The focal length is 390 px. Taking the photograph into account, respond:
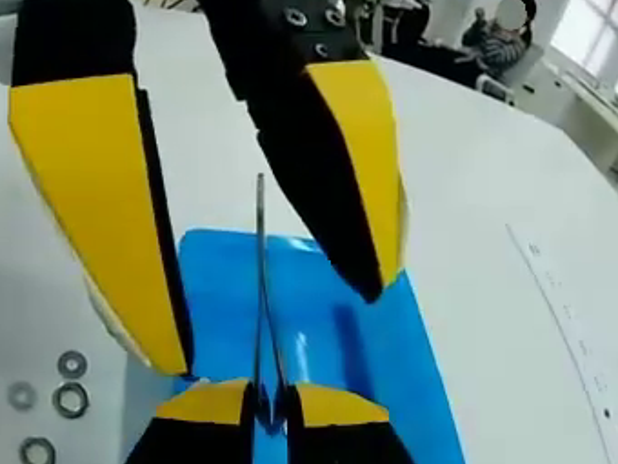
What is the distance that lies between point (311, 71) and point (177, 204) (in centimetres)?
21.1

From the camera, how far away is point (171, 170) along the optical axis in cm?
28.3

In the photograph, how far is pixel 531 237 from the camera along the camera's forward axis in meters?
0.40

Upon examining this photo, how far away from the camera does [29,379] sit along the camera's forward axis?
0.14 metres

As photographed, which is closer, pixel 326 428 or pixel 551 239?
pixel 326 428

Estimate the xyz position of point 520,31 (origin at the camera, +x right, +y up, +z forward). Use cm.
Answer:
(117.7, 104.9, 164.3)

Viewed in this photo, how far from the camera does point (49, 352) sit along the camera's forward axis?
0.522ft

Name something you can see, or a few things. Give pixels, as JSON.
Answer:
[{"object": "tweezers", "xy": [259, 277]}]

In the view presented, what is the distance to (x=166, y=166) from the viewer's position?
11.15 inches

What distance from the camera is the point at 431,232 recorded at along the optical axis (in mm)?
340

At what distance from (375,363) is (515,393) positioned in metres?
0.13

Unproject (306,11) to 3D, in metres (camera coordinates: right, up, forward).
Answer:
(0.000, 0.051, 0.078)

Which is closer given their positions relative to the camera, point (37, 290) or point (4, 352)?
point (4, 352)

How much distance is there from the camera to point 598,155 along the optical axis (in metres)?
2.65

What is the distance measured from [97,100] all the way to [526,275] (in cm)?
39.4

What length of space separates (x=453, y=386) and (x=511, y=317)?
0.347ft

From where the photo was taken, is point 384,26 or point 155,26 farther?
point 384,26

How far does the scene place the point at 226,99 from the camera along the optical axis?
38.4 centimetres
